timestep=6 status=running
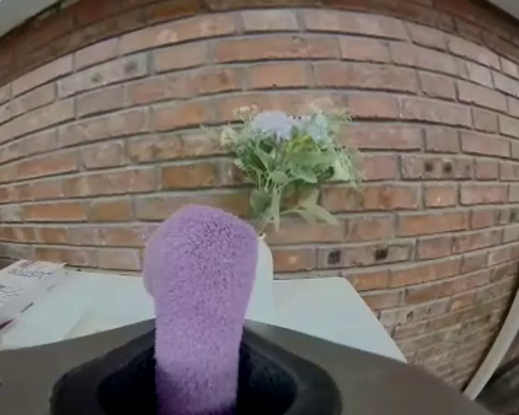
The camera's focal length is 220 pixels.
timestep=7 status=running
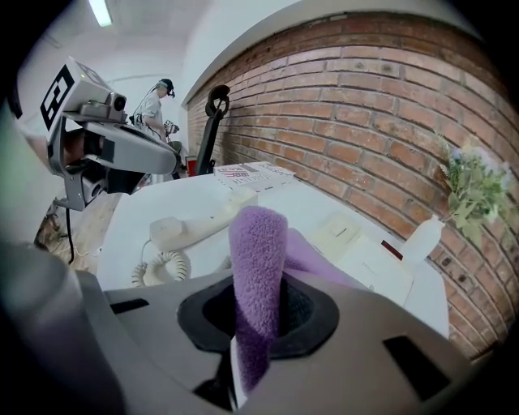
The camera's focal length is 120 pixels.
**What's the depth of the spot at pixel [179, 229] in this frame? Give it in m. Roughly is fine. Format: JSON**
{"result_m": 0.15}

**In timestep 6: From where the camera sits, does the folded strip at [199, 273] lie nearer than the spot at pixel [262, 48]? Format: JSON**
{"result": true}

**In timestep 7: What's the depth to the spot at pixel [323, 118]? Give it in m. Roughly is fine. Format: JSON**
{"result_m": 0.33}

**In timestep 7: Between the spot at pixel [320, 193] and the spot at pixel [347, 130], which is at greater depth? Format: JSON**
{"result": "spot at pixel [320, 193]"}

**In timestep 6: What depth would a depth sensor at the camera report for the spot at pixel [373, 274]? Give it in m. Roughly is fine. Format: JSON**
{"result_m": 0.47}

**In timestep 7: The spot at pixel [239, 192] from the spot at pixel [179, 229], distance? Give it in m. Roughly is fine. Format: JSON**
{"result_m": 0.13}

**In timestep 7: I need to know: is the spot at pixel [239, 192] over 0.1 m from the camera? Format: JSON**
{"result": true}

